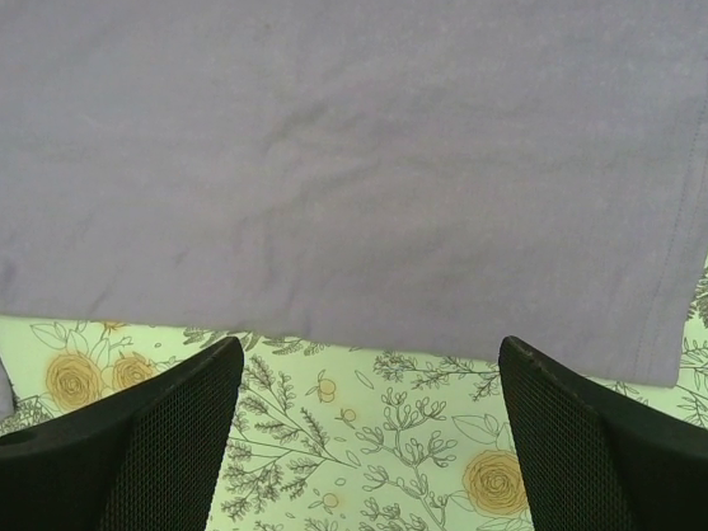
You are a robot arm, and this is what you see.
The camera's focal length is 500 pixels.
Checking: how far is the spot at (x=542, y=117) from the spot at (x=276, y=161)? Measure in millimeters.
approx. 135 millimeters
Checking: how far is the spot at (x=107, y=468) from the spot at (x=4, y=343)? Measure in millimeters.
approx. 303 millimeters
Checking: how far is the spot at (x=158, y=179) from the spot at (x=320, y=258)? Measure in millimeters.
approx. 102 millimeters
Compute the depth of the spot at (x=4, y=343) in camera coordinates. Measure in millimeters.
approx. 317 millimeters
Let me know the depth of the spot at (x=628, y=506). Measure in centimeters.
approx. 7 centimeters
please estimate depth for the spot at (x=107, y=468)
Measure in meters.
approx. 0.08 meters
